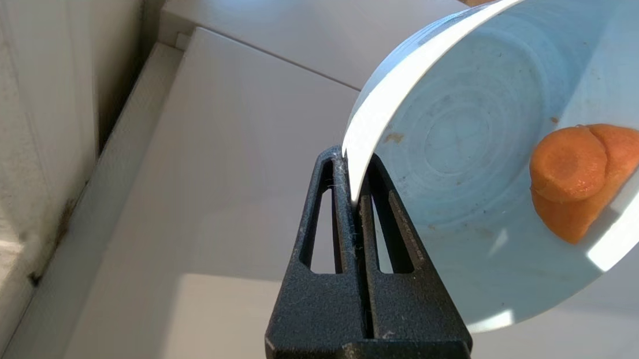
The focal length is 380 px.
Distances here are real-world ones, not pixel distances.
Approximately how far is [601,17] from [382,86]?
7.8 cm

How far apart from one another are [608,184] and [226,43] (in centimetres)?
36.5

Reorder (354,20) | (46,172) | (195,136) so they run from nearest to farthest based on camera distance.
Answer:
1. (46,172)
2. (195,136)
3. (354,20)

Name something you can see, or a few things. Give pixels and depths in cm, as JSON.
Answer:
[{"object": "dish", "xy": [500, 138], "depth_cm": 18.0}]

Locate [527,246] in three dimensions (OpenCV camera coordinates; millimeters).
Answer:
(106, 34, 191)

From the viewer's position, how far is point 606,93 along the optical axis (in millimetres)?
158

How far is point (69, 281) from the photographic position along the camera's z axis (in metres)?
0.263

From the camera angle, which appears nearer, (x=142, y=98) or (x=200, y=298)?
(x=200, y=298)

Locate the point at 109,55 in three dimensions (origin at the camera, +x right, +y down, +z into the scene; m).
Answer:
(-0.187, -0.111, 0.330)

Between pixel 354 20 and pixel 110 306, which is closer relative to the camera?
pixel 110 306

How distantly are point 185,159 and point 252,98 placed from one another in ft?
0.340

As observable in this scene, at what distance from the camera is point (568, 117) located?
174mm

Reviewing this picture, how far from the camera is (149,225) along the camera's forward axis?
0.909 ft

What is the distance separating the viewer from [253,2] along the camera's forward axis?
1.528 ft

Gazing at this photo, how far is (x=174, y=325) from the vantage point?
0.823ft

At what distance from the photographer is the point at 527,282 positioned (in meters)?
0.184

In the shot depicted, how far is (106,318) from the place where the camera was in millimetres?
236
